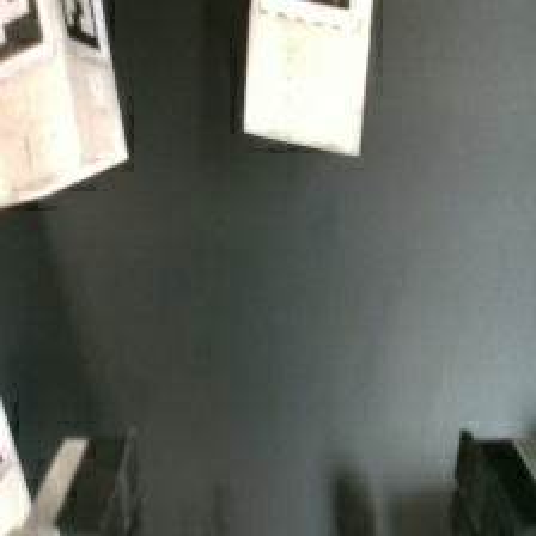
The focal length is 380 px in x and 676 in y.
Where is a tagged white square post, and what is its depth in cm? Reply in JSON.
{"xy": [307, 61], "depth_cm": 9.7}
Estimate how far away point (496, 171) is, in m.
0.13
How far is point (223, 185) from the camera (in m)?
0.13
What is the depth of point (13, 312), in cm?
13.8
